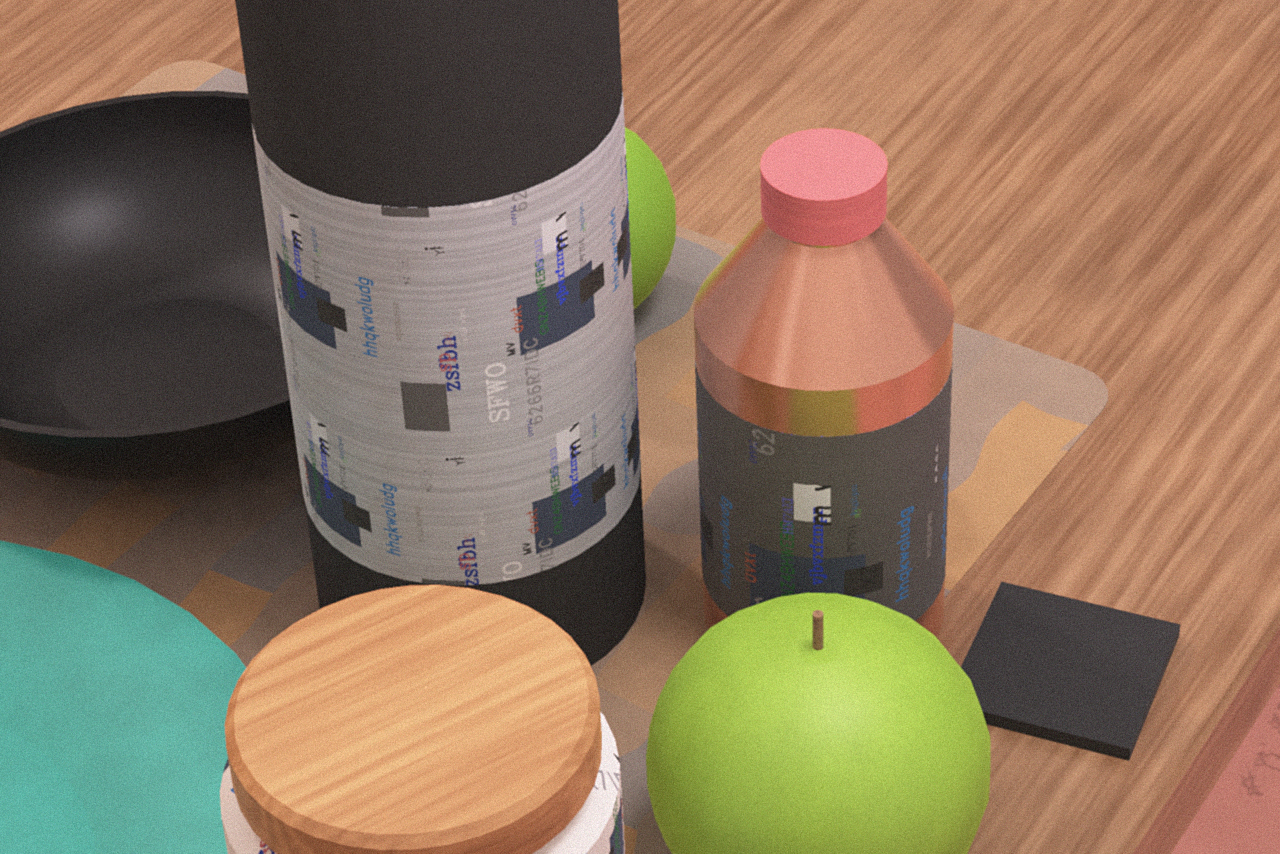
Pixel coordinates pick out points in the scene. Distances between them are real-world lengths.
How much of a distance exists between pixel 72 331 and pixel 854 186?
11.62 inches

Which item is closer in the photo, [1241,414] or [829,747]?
[829,747]

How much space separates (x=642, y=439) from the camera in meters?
0.88

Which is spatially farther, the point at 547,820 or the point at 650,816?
the point at 650,816

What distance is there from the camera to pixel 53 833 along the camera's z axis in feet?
2.50

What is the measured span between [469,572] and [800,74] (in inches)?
12.19

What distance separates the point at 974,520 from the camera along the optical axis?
84.6 cm

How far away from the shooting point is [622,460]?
0.78 m

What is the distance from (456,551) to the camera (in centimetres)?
76.6

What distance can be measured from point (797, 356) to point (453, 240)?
0.09 m

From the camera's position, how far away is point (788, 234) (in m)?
0.73

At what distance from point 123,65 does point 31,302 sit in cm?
14.5

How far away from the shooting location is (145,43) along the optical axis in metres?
1.05

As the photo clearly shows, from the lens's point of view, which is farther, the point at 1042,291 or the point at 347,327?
the point at 1042,291

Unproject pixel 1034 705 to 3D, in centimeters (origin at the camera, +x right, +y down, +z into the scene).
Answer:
(10.0, 7.0, 78.4)

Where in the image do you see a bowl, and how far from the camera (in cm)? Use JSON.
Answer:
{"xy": [138, 291], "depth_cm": 93.5}

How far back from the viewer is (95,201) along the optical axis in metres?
0.94

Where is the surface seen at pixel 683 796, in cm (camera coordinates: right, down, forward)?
(1.0, 8.4, 70.1)
